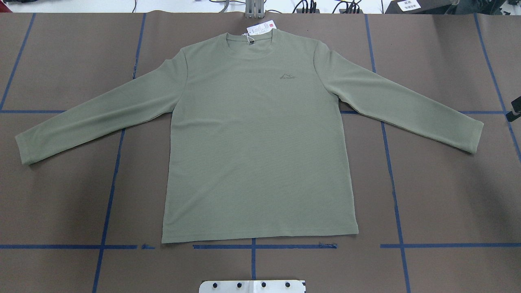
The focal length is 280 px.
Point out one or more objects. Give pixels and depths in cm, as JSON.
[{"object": "white paper clothing tag", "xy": [267, 26], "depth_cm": 102.0}, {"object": "aluminium frame post", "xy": [254, 9], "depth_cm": 99.1}]
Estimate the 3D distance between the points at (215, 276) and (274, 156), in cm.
36.0
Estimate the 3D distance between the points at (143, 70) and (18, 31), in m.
0.480
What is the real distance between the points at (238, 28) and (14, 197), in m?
0.857
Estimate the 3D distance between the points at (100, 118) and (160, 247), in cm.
43.5
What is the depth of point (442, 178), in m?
0.828
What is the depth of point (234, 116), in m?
0.890
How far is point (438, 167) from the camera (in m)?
0.837
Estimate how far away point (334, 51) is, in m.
0.973
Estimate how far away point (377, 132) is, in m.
0.880
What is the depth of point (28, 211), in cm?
77.9
